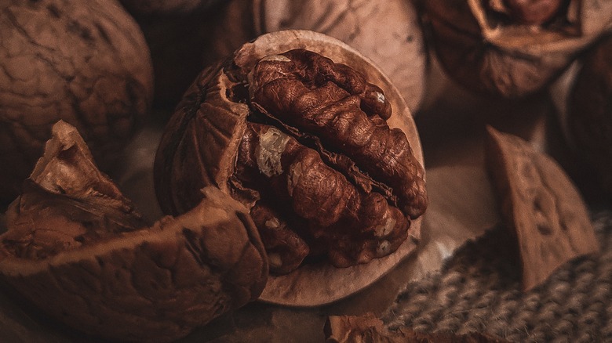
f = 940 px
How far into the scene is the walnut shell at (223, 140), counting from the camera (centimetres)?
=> 11.9 cm
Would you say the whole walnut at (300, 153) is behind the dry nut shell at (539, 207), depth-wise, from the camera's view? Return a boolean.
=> false
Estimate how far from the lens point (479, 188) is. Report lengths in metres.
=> 0.160 m
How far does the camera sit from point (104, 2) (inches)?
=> 5.6 in
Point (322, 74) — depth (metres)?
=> 0.128 m
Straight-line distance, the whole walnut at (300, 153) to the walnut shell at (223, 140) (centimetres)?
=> 1.0 cm
